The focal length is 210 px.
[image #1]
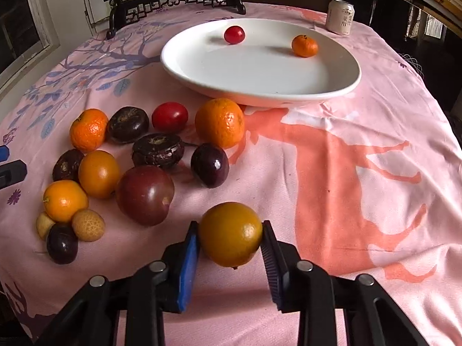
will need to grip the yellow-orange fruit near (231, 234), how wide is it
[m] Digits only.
0.034
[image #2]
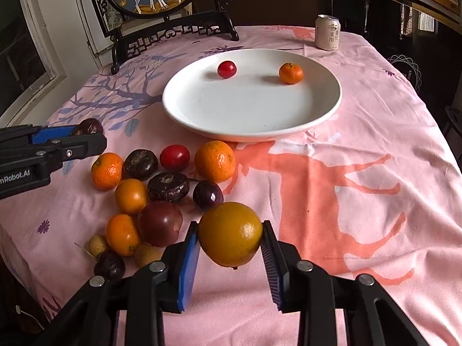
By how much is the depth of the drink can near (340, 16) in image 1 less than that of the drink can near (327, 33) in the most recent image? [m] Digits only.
0.050
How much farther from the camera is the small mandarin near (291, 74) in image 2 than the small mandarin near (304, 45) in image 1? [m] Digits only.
0.044
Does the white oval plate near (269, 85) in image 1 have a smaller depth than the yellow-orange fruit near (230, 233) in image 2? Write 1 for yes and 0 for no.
0
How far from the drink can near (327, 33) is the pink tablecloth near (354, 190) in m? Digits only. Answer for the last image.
0.422
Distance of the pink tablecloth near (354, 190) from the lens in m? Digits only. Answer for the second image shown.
0.181
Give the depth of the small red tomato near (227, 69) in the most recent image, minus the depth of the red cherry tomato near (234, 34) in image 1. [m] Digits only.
0.053
